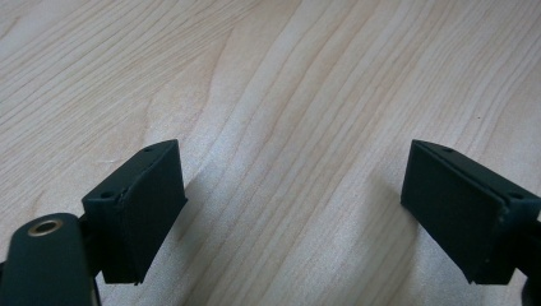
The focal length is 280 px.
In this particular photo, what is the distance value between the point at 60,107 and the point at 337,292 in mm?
137

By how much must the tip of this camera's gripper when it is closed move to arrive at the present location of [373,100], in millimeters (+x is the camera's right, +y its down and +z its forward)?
(34, -29, 7)

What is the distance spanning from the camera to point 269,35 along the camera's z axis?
0.138 m

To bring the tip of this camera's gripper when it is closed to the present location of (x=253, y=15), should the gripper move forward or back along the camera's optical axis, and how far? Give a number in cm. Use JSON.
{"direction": "forward", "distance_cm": 3.1}

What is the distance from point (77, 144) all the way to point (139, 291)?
6.5cm

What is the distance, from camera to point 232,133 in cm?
11.3

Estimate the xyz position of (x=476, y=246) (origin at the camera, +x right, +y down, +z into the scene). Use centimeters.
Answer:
(5.0, 2.3, 6.6)

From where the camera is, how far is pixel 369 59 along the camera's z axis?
0.130m

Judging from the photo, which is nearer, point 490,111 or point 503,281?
point 503,281

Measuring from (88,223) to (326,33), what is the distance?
128 millimetres

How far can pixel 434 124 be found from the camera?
0.114 metres

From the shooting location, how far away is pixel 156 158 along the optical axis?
0.262 feet

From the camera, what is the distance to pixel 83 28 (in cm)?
14.1

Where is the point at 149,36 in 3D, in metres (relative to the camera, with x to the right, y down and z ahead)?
(-0.060, -0.059, 0.139)

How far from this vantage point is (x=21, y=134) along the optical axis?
4.58 inches

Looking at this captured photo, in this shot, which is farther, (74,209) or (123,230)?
(74,209)

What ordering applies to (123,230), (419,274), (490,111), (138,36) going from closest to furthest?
(123,230)
(419,274)
(490,111)
(138,36)

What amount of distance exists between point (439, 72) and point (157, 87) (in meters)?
0.130

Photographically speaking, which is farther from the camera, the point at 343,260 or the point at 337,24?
the point at 337,24

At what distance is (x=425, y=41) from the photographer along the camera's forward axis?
0.135m

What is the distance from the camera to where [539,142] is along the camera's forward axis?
0.110 metres

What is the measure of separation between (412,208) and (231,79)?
9.1cm

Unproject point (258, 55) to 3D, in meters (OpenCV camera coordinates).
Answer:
(-0.005, -0.046, 0.132)

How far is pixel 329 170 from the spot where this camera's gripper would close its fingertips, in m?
0.014

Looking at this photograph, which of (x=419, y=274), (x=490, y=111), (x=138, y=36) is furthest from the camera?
(x=138, y=36)

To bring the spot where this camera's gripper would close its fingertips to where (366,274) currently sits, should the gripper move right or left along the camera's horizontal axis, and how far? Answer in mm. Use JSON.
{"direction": "right", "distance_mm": 23}

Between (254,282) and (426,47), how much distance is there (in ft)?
0.432
